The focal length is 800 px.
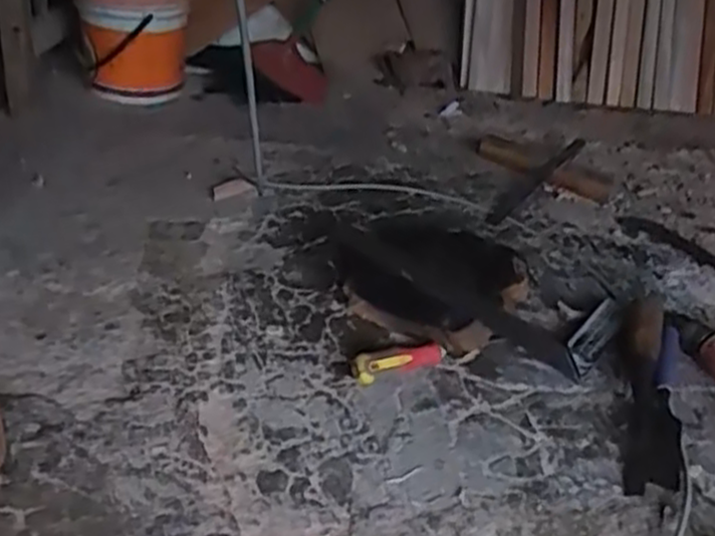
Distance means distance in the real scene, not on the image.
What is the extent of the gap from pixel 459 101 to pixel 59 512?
3.890ft

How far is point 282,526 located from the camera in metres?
0.691

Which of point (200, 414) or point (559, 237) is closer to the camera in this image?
point (200, 414)

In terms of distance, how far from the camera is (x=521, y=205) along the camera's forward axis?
1258 millimetres

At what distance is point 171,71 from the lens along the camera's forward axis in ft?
4.628

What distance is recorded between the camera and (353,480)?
745mm

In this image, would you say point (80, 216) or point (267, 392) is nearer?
point (267, 392)

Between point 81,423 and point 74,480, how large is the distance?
2.84 inches

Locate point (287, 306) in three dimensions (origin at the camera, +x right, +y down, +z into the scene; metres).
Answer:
(-0.084, 0.046, 0.963)

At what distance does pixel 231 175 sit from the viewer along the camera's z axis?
1.179 metres

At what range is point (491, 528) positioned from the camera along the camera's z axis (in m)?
0.707

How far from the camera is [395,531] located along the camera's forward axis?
2.282ft

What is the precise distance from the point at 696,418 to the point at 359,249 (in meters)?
0.452

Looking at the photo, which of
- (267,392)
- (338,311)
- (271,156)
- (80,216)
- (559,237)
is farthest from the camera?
(271,156)

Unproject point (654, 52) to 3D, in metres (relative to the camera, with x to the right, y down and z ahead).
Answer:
(0.607, -0.441, 1.650)

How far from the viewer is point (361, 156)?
1385mm

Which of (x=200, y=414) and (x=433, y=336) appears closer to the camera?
(x=200, y=414)

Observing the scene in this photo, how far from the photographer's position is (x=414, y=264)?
1029 millimetres

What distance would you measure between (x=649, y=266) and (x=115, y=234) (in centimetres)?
73.8

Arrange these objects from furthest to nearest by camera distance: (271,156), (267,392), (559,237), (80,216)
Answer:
(271,156)
(559,237)
(80,216)
(267,392)

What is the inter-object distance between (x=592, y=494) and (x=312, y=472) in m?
0.265

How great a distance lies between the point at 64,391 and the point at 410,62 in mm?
1090

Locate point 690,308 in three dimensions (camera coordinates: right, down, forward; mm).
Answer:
(439, 54, 1065)
